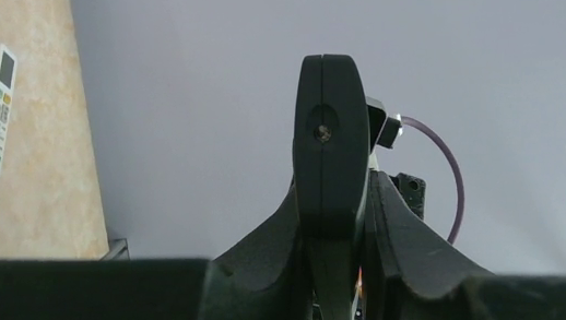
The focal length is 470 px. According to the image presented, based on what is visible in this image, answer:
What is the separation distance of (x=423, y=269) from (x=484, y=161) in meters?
0.878

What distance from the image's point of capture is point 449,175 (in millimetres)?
885

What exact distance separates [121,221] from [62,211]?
209mm

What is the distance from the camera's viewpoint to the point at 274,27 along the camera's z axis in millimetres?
844

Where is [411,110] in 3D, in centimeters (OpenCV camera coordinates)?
(24.2, -9.2, 86.4)

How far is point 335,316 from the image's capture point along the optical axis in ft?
0.391

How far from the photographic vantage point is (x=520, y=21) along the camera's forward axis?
32.79 inches

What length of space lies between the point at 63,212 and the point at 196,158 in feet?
0.805

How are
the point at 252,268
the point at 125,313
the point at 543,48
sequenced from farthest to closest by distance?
the point at 543,48
the point at 252,268
the point at 125,313

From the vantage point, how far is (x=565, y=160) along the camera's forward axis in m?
0.876

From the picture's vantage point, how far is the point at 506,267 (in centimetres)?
91.5

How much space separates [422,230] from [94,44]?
0.858 meters

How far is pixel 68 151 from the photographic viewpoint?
73.1 cm

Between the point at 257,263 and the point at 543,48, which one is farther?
the point at 543,48

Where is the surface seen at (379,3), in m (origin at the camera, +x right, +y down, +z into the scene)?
(0.178, -0.287, 0.833)

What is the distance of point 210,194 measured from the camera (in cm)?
89.6

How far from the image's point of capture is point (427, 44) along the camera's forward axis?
0.843 metres

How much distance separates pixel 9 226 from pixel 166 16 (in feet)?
1.421

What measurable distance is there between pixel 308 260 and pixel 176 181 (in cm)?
81.3

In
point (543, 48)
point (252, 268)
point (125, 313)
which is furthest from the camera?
point (543, 48)

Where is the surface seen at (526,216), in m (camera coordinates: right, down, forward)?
(0.484, 0.115, 0.896)

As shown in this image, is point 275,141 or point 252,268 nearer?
point 252,268
